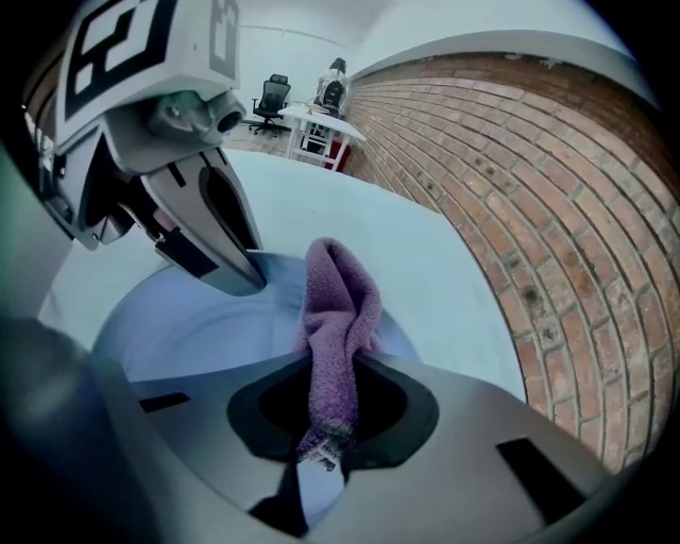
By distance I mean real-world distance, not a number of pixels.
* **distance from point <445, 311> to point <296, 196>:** 0.291 m.
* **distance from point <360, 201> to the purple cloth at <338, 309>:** 0.253 m.
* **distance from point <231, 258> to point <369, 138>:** 1.477 m.
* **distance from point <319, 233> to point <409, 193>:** 0.623 m.
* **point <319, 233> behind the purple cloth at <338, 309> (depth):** 0.103 m.
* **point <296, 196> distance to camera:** 0.237 m.
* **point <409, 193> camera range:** 0.644 m.
